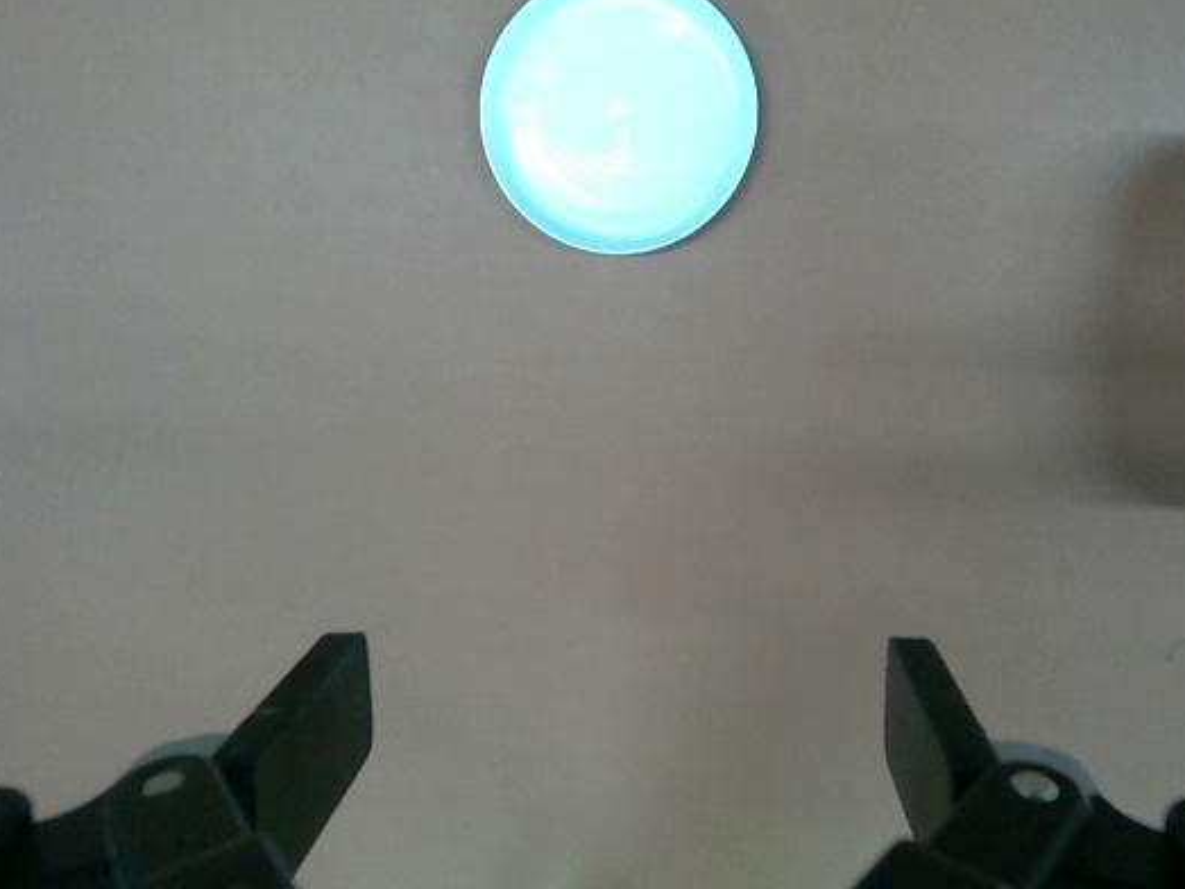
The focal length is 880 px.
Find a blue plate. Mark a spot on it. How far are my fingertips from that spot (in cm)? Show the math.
Where the fingertips would meet: at (627, 686), depth ≈ 16.4 cm
Blue plate: at (617, 100), depth ≈ 59.1 cm
Forward = object depth - fingertip depth = 59.1 - 16.4 = 42.7 cm
Right of the fingertips ≈ -3.3 cm
Down from the fingertips ≈ -23.3 cm
Distance = sqrt(forward^2 + right^2 + down^2) = sqrt(42.7^2 + (-3.3)^2 + (-23.3)^2) = 48.8 cm
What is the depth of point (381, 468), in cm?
64.4
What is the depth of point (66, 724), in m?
0.685
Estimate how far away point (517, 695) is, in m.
0.664
